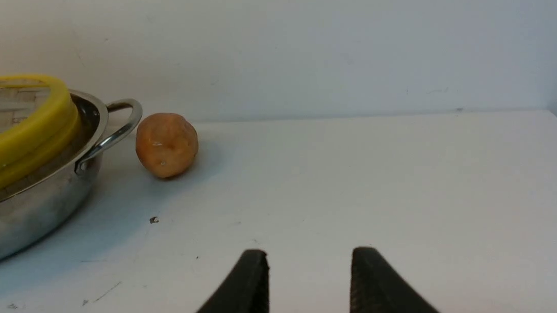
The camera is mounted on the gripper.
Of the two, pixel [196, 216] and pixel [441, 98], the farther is pixel [441, 98].
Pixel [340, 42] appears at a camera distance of 21.2 inches.
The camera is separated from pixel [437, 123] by 21.5 inches.
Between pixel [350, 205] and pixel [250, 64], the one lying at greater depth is pixel [250, 64].
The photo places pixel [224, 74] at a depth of 22.7 inches.
